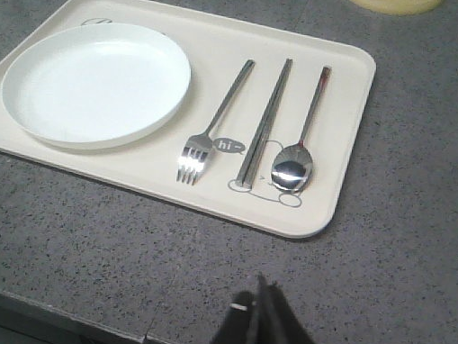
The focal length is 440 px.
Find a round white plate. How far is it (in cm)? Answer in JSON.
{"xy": [95, 86], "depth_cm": 46.1}
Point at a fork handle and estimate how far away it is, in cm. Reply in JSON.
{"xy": [246, 70], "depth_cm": 48.4}
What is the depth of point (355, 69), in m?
0.493
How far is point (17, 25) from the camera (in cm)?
53.2
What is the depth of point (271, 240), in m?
0.364
